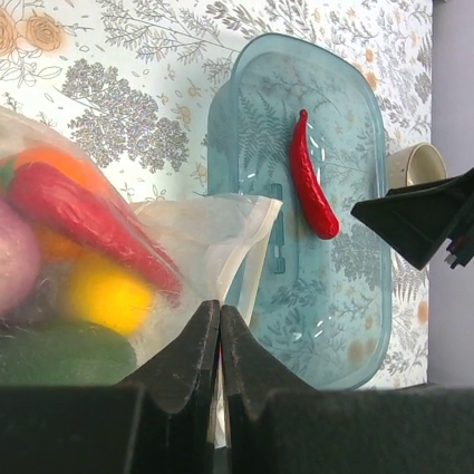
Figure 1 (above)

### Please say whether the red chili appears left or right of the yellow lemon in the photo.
right

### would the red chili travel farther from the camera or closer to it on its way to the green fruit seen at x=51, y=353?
closer

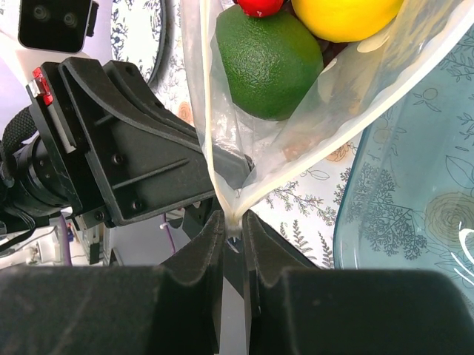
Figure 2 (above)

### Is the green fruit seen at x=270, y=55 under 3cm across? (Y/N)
N

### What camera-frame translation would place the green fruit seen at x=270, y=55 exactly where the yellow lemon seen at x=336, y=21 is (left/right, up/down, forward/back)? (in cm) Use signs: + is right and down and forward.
3.4, -1.4, -0.8

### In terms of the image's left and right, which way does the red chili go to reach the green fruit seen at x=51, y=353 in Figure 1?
left

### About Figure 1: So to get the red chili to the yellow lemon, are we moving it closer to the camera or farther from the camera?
closer

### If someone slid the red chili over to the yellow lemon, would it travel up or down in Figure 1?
down

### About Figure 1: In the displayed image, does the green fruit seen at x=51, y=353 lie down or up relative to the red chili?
down

